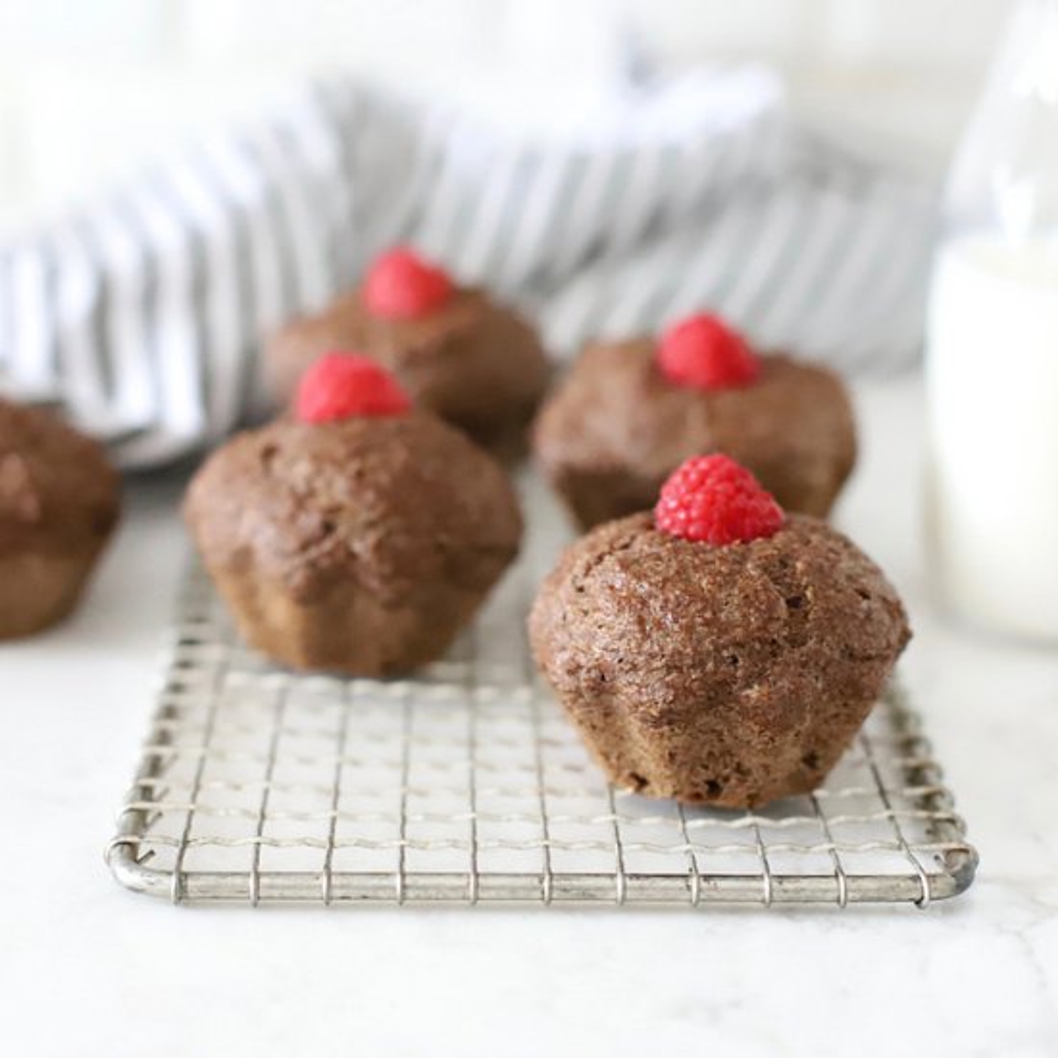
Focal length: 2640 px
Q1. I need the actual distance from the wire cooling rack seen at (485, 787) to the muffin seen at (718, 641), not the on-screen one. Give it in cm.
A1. 5.4 cm.

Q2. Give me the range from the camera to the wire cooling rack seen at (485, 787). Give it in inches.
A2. 18.9 in.

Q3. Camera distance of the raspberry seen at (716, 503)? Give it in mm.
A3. 478 mm.

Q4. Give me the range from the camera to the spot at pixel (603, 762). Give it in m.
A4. 0.480 m.

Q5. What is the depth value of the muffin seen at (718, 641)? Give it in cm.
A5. 46.0 cm.

